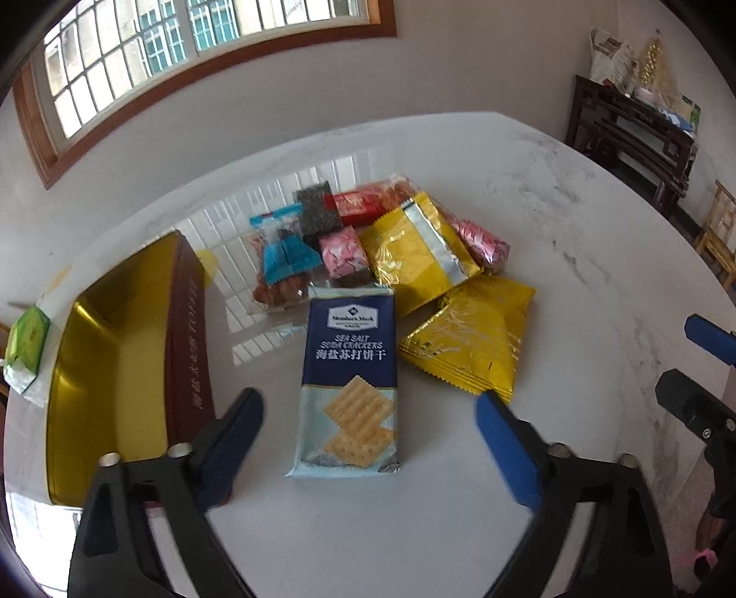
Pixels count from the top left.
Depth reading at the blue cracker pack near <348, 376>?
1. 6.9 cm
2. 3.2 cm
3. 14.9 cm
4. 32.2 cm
3
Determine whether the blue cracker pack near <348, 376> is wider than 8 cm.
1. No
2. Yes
1
